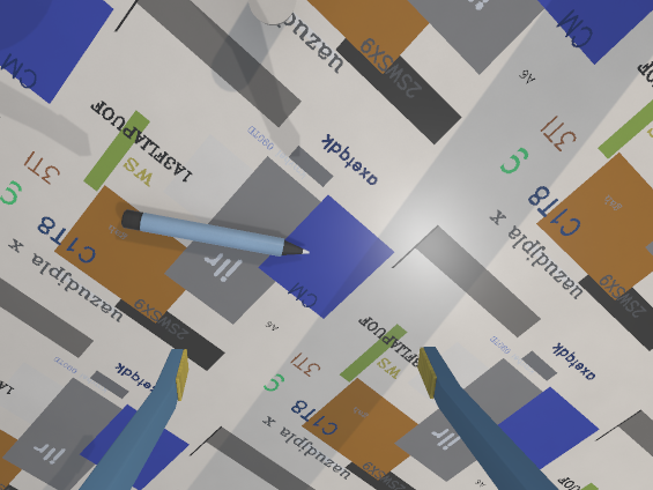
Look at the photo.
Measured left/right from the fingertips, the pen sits 4.8 centimetres left.
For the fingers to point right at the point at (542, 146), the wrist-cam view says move up.
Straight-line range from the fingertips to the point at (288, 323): 12.4 centimetres.
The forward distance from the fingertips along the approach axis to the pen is 10.2 centimetres.
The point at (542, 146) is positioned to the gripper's right.
